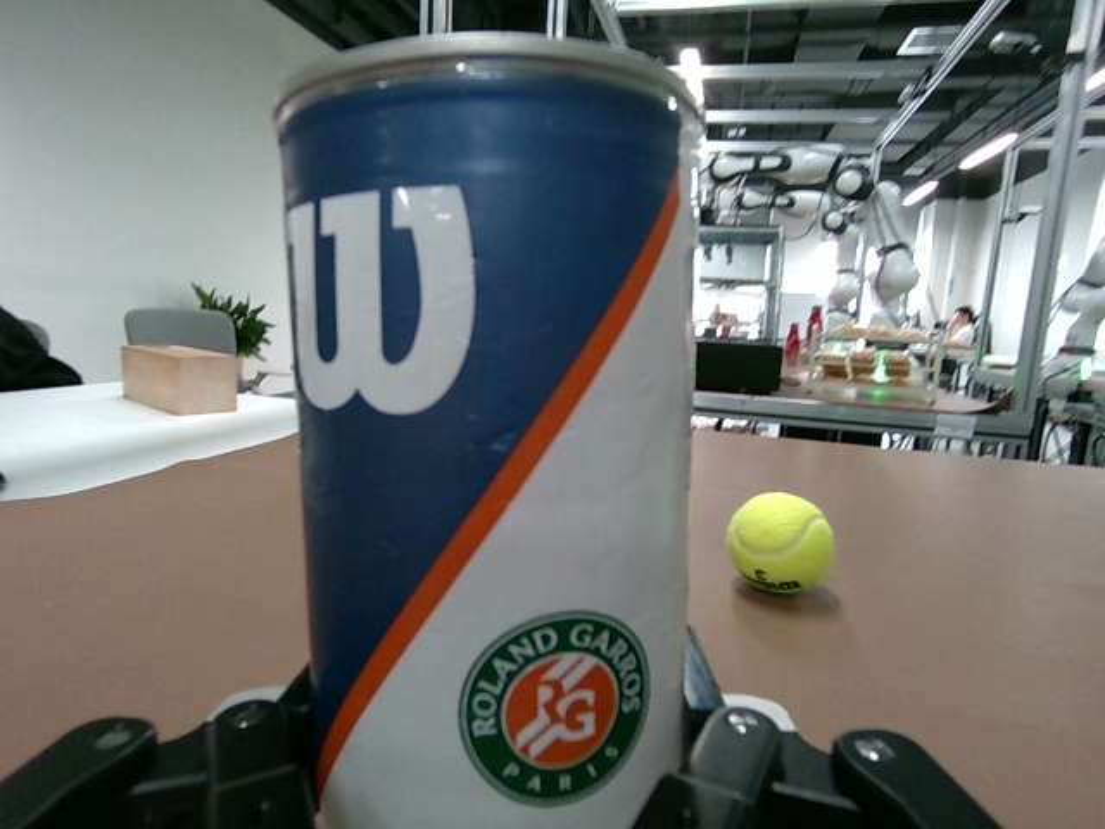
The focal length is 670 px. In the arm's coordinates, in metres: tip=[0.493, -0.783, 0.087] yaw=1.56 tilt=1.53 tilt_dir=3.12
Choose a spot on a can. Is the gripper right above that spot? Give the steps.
Can: at (492, 434)
Going straight down, the gripper lands: below the picture
Gap right in the picture ≈ -0.002 m
Gap up in the picture ≈ -0.067 m, after correcting for the viewing angle (in raw pixels, the point is above the landing spot)
Picture right, in the arm's axes = (cos(yaw), sin(yaw)) = (cos(1.56), sin(1.56)) = (0.011, 1.000)
Picture up, in the arm's axes = (-sin(yaw), cos(yaw)) = (-1.000, 0.011)
Move = gap right × picture right + gap up × picture up = -0.002 × (0.011, 1.000) + (-0.067) × (-1.000, 0.011) = (0.067, -0.003) m
Goal = tip + move = (0.493, -0.783) + (0.067, -0.003) = (0.560, -0.786) m
Distance to move = √(0.067² + (-0.003)²) = 0.067 m
Lined up (within 0.02 m)? 0.067 ≥ 0.02, so no
